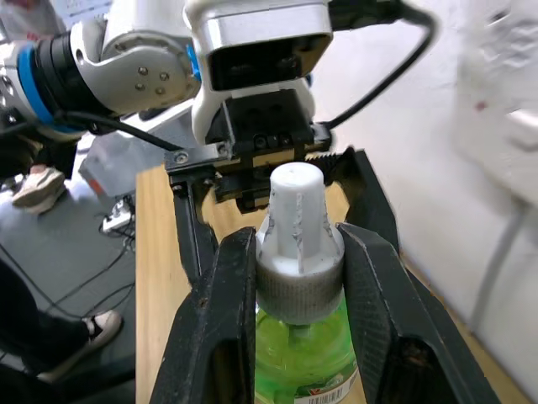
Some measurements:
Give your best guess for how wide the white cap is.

2.4 centimetres

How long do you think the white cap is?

4.5 centimetres

